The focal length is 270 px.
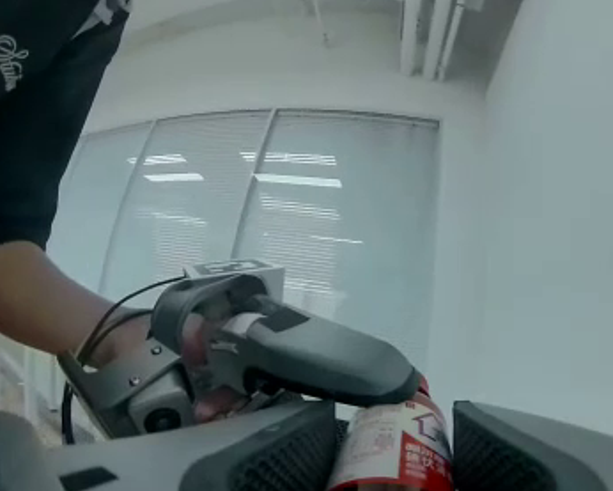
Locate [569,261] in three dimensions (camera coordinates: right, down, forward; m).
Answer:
(0.649, 0.028, 0.456)

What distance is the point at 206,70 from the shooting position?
2213 millimetres

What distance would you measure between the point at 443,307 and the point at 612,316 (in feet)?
2.887

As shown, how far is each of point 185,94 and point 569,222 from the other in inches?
106.39

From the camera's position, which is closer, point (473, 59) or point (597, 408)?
point (597, 408)

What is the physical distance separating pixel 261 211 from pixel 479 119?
1.489 meters

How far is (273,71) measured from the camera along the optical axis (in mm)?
1976

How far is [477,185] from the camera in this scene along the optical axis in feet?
4.204

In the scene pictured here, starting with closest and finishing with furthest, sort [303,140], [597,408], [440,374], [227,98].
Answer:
[597,408] < [440,374] < [303,140] < [227,98]

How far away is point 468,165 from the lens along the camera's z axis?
133.7cm

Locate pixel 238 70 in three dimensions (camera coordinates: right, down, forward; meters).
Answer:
(-0.625, -1.402, 2.091)

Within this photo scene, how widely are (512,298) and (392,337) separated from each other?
61.7 centimetres

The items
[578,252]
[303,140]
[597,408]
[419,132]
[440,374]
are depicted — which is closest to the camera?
[597,408]

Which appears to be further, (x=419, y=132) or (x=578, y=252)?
(x=419, y=132)

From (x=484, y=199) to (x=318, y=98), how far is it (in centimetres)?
129.5

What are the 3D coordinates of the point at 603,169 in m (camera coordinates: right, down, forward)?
(0.645, -0.203, 0.354)

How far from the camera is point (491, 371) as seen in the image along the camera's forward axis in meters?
0.813

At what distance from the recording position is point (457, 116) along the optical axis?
1462 millimetres

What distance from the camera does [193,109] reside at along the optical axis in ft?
6.856

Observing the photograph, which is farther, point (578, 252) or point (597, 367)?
point (578, 252)

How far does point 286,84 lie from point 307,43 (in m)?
0.482

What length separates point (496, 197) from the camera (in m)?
1.069

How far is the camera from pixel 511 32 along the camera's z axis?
3.246 ft
